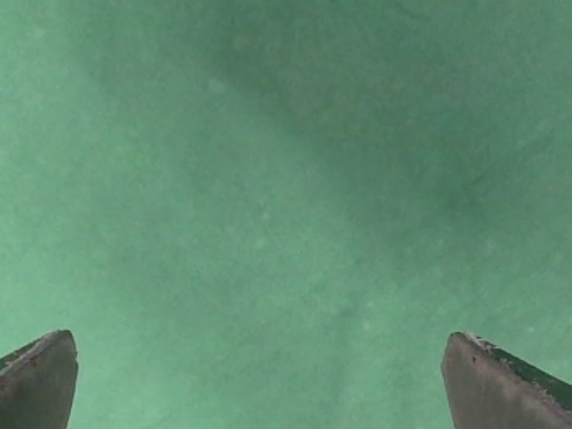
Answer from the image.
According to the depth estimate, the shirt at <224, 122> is 7.6 in from the camera.
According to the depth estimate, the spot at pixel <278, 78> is 7.2 in from the camera.
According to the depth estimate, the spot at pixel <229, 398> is 9.5 in from the camera.
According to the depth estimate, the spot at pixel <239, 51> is 7.2 in from the camera.
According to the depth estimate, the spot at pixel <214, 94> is 7.5 in from the camera.
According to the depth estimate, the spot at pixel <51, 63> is 7.9 in from the camera.
